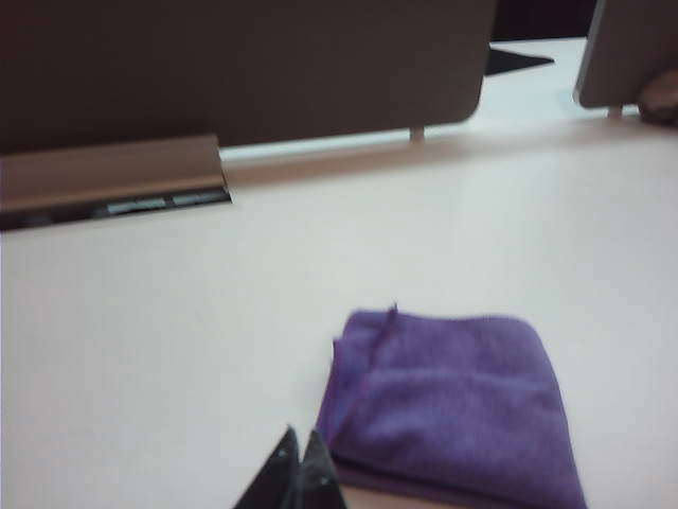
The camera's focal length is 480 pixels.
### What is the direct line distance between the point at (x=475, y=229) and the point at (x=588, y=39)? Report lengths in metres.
Straight line: 0.491 metres.

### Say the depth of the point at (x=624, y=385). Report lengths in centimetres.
It's roughly 34.7 centimetres from the lens.

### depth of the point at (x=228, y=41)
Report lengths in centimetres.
Close to 59.5 centimetres.

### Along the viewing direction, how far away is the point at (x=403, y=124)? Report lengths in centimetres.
Estimated at 74.5 centimetres.

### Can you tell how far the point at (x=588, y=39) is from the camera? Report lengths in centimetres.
Close to 79.8 centimetres.

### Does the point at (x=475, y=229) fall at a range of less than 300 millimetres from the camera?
No.

